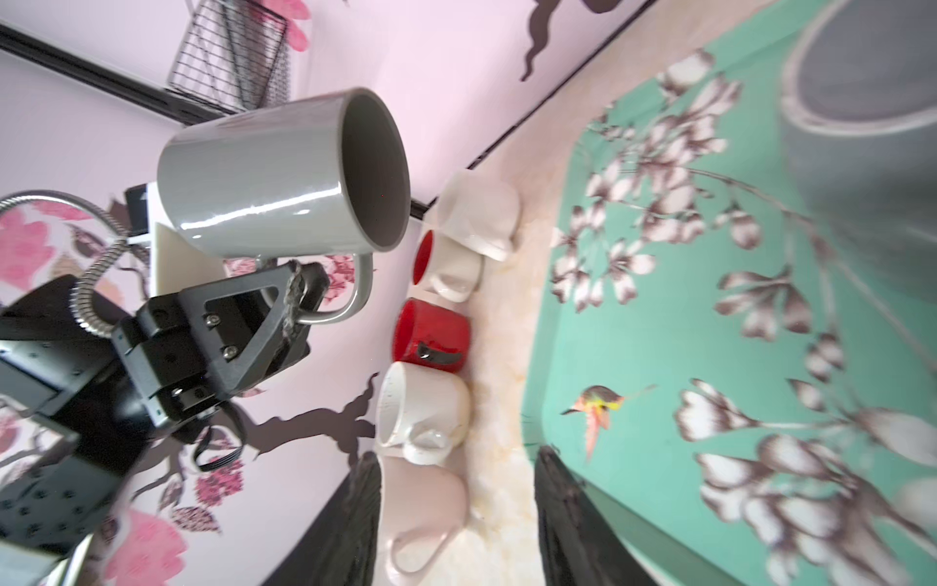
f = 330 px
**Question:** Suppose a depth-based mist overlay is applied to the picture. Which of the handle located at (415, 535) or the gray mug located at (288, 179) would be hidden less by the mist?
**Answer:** the gray mug

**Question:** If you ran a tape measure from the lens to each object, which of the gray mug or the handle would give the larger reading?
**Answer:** the handle

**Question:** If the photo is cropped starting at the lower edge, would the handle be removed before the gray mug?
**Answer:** yes

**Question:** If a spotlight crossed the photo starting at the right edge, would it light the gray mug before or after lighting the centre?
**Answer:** after

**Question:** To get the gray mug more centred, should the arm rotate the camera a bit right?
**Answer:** no

